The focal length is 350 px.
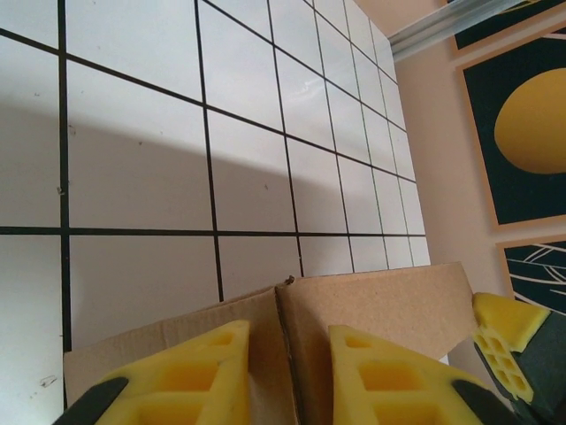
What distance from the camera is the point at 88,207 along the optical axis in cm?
19.0

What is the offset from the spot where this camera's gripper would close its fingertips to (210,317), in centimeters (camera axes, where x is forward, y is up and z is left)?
(0.8, 0.4, 2.2)

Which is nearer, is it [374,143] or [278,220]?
[278,220]

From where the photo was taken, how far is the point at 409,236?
56.8cm

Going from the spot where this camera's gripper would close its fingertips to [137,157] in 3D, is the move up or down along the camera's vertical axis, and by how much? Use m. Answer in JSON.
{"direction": "up", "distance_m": 0.070}

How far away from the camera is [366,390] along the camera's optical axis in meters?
0.062

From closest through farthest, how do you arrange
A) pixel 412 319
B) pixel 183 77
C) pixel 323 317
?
pixel 323 317, pixel 412 319, pixel 183 77

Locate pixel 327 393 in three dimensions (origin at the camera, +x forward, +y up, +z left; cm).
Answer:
(8.1, -4.1, -1.1)

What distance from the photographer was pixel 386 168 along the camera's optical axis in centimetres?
55.1

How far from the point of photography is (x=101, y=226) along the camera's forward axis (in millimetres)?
193

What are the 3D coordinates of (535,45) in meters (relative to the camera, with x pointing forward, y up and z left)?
(0.606, 0.295, -0.445)

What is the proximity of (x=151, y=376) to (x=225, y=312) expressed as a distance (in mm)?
32

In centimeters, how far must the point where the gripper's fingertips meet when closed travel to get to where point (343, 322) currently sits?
1.8

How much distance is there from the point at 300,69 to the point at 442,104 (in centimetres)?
42.2

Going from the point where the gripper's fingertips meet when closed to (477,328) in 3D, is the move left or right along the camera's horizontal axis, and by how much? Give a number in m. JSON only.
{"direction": "right", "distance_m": 0.124}

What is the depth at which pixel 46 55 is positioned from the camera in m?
0.187

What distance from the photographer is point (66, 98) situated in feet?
0.627

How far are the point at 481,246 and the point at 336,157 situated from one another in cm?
38.3

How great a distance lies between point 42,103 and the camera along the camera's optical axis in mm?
181

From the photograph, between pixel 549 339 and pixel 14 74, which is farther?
pixel 549 339

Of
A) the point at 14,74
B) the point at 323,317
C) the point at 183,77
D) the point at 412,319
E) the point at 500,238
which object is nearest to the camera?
the point at 323,317

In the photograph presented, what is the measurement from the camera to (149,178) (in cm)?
22.2

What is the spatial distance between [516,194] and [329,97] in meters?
0.404

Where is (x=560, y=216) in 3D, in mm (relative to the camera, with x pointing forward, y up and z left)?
(569, -3, -458)

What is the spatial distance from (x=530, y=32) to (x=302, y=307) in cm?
76.3

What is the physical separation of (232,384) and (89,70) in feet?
0.688
